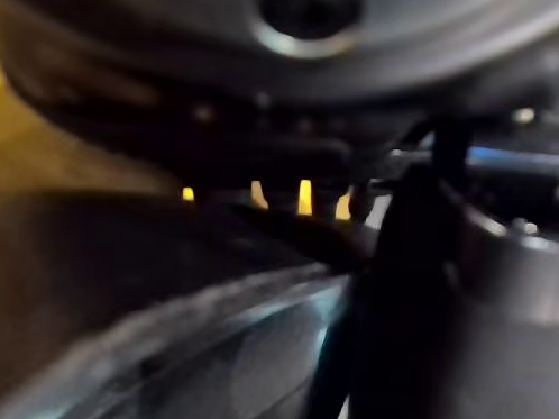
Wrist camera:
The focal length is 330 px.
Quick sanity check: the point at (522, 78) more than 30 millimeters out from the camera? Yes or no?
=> yes
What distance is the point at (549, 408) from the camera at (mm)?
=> 38 millimeters
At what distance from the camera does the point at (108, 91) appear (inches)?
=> 2 inches
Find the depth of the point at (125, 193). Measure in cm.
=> 7 centimeters
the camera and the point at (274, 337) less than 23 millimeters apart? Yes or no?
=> no
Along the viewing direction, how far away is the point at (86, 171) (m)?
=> 0.10 meters
